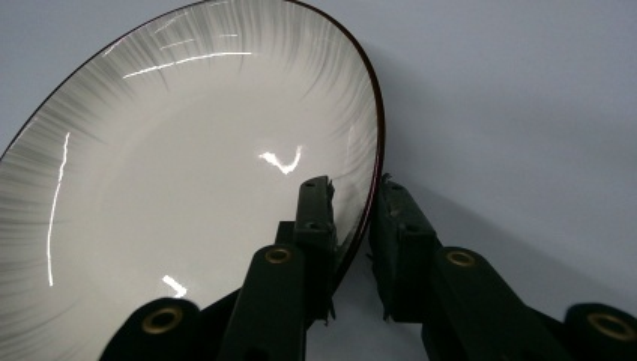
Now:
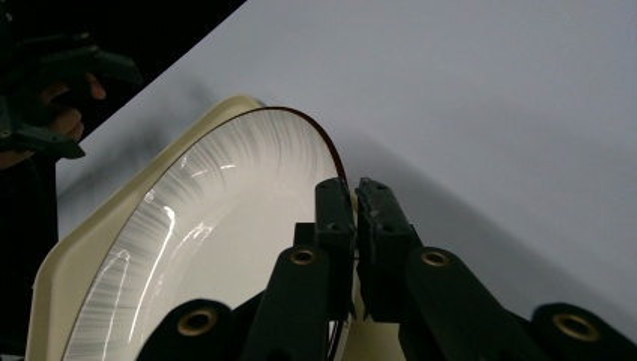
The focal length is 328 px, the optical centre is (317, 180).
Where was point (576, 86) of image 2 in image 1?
[257, 114]
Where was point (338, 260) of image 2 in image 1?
on the gripper
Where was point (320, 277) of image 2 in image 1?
on the gripper
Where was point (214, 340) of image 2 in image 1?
on the gripper
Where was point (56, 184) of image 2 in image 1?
out of view
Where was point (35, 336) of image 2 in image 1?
out of view
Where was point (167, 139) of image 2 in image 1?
out of view
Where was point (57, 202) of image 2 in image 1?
out of view
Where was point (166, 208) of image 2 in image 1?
moved
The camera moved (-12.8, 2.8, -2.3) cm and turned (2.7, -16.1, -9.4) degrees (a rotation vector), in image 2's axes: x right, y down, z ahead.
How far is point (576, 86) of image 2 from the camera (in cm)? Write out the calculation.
In image 1: (257, 114)
Lens distortion: small
With the camera's turn undone = (257, 114) rotated by (-2.7, 16.1, 9.4) degrees = (360, 129)
Disparity in x = 360 - 576 = -216 px
Pixels from centre = 360 - 317 = 43 px
Depth = (focal length * move right - pixels from centre * move ahead) / disparity = (328 * (-12.8) - 43 * (-2.3)) / (-216) = (-4198.4 - (-98.9)) / (-216) = -4099.5 / (-216) = 19.0 cm
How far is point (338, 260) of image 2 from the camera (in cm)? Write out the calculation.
In image 1: it moves with the camera, so can't triangulate
Depth by eye ~ 7.5 cm
